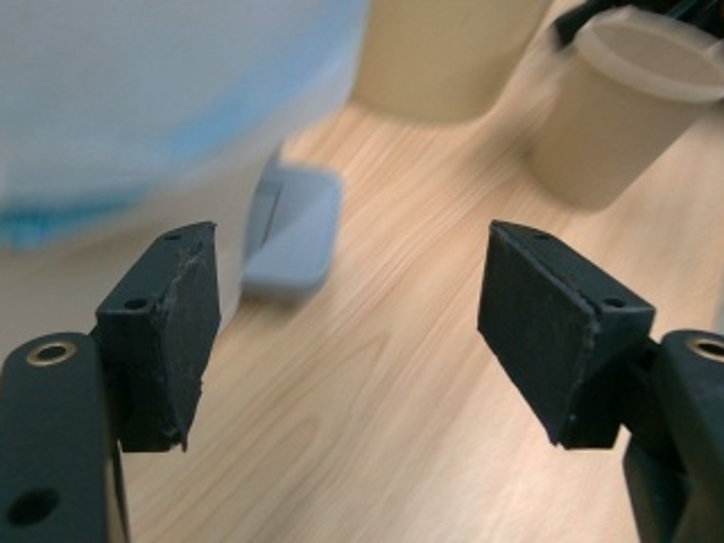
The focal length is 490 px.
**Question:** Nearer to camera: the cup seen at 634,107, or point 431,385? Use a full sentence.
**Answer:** Of the cup seen at 634,107 and point 431,385, the camera is closer to point 431,385.

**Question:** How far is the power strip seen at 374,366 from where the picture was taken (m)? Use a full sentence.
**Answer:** No power strip in view, so I can't say.

